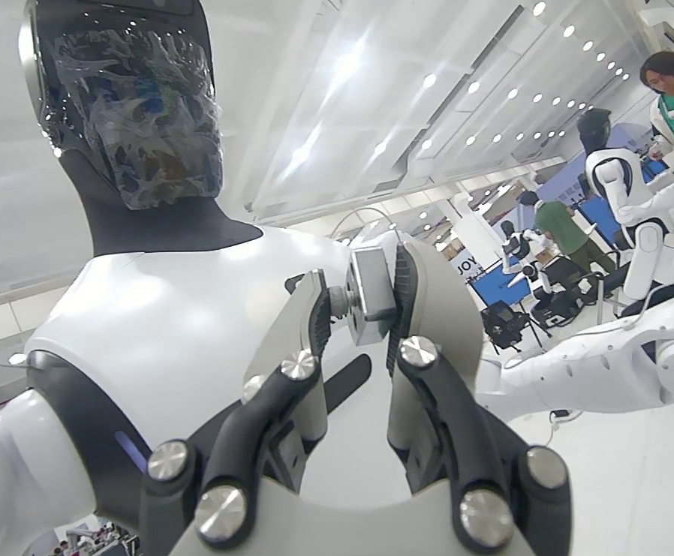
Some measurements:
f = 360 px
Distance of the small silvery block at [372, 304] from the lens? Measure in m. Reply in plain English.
Roughly 0.118 m from the viewpoint.
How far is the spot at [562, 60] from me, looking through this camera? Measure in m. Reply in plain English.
6.427 m from the camera.
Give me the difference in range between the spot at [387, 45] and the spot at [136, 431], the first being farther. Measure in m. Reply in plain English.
The spot at [387, 45] is 4.364 m farther back.
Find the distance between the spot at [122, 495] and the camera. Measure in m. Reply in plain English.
Its depth is about 0.230 m.
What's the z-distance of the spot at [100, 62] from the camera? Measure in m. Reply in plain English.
Estimated at 0.280 m.
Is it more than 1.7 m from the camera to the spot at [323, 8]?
Yes.
